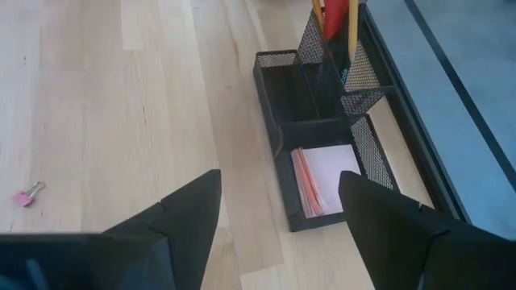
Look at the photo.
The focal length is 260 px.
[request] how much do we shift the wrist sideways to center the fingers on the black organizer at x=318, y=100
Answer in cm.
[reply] right 5.6 centimetres
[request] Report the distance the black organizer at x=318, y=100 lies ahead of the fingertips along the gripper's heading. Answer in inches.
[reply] 7.6 inches
